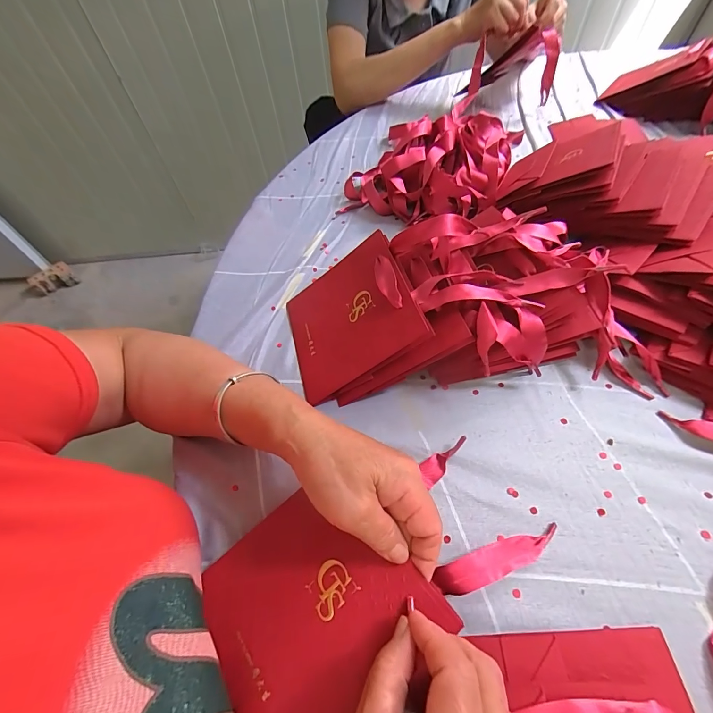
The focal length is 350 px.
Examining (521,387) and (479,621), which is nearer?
(479,621)

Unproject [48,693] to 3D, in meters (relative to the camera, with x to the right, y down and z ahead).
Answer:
(-0.127, 0.140, 0.151)

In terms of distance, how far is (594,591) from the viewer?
0.24m

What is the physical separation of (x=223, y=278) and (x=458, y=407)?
1.062ft

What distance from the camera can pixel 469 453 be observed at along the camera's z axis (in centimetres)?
29.9

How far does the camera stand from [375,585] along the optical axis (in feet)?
0.74

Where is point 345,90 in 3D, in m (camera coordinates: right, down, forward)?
(-0.024, -0.628, 0.803)

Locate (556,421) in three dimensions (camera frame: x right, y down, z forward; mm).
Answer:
(181, 58, 309)

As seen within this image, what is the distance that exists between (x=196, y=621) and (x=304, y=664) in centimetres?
7.1

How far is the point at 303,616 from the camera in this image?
0.23 m

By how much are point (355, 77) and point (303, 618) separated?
926 millimetres

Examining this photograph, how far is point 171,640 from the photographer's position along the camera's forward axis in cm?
19.8

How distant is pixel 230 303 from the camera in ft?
1.37

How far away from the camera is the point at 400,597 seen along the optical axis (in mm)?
220

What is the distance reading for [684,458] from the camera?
0.934 feet

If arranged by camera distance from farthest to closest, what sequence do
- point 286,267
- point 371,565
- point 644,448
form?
point 286,267, point 644,448, point 371,565

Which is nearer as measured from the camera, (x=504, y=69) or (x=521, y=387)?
(x=521, y=387)

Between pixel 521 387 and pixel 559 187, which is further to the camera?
pixel 559 187

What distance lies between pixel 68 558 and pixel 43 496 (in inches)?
1.41

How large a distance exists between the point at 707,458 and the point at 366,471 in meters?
0.30

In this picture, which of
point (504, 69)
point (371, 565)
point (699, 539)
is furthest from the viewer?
point (504, 69)

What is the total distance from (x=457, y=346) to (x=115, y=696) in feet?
0.94

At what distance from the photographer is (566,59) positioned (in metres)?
0.84
